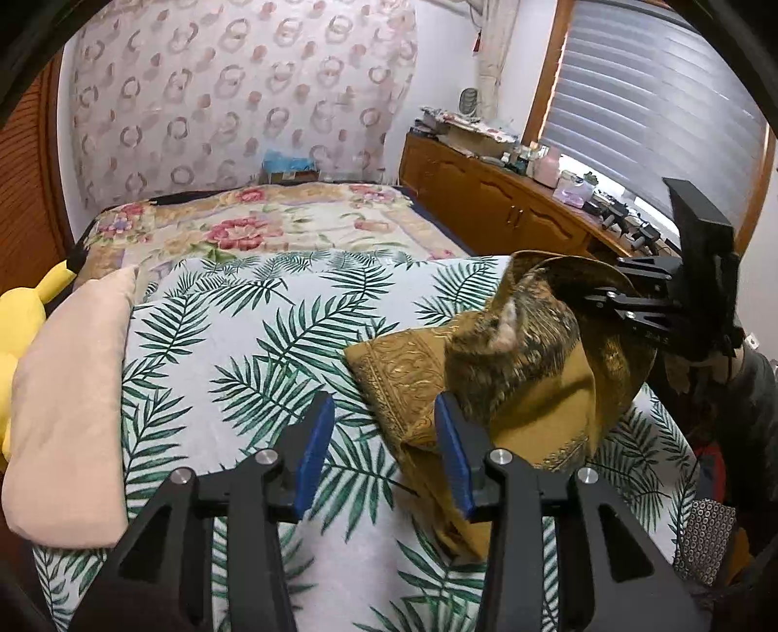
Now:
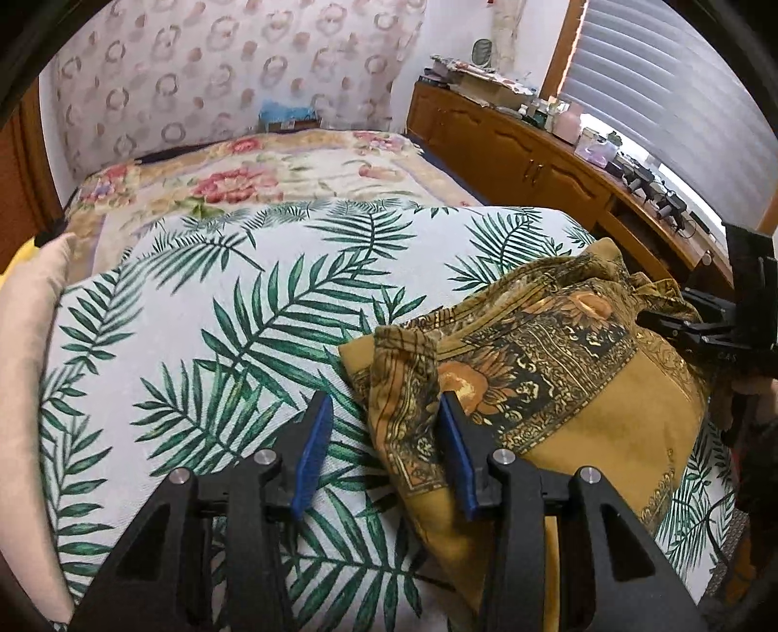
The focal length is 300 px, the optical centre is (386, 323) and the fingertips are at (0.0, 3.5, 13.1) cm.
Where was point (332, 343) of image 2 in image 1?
[340, 348]
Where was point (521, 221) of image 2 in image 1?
[477, 268]
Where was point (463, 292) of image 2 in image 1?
[425, 320]
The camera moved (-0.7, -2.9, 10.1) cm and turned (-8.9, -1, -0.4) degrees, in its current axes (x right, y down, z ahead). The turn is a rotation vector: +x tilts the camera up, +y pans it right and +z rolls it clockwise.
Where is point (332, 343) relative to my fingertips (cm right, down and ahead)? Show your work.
Match in image 1: (340, 348)
Lens distortion: small
With the camera's turn undone = (340, 348) rotated by (8.9, 1, 0.4) degrees = (345, 301)
Shift in y = 301 - 343 = -42 px
Pixels from centre = 301 - 323 = -22 px
Depth = (focal length * move down - pixels from centre * move ahead) / shift = (300 * (-2.9) - (-22) * 10.1) / (-42) = (-870 - (-222.2)) / (-42) = -647.8 / (-42) = 15.4 cm
Right of the camera = (x - centre x) * depth / focal length = (332 - 386) * 15.4 / 300 = -2.8 cm
Down from the camera = (y - centre y) * depth / focal length = (343 - 323) * 15.4 / 300 = 1.0 cm
Offset = (right, down, depth) - fingertips = (-2.8, 1.0, 15.4) - (0.0, 3.5, 13.1) = (-2.8, -2.5, 2.3) cm
Between the fingers? no
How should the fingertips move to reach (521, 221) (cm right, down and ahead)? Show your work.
Match in image 1: (477, 268)
Lens distortion: too large to triangulate
Estimated depth: about 28.3 cm
Right of the camera: about 14.3 cm
Down from the camera: about -10.8 cm
Offset = (right, down, depth) - fingertips = (14.3, -10.8, 28.3) - (0.0, 3.5, 13.1) = (14.3, -14.3, 15.2) cm
Between the fingers? no
